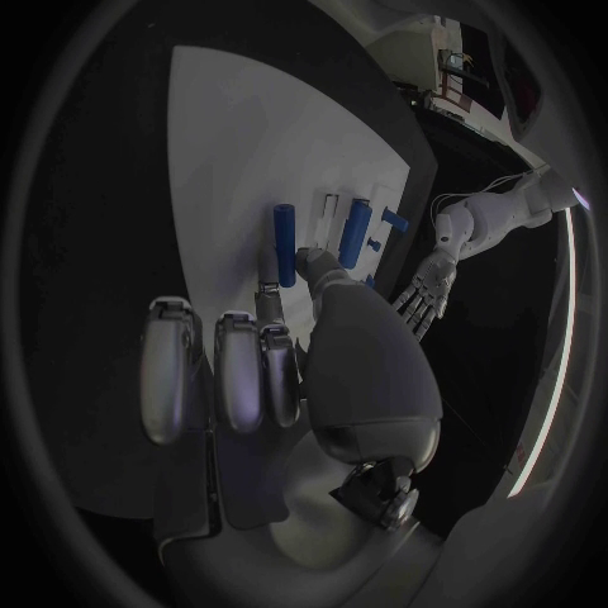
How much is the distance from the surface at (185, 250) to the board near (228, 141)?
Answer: 2 inches
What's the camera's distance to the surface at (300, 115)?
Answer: 4 inches
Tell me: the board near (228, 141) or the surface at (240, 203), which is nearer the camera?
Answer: The board near (228, 141)
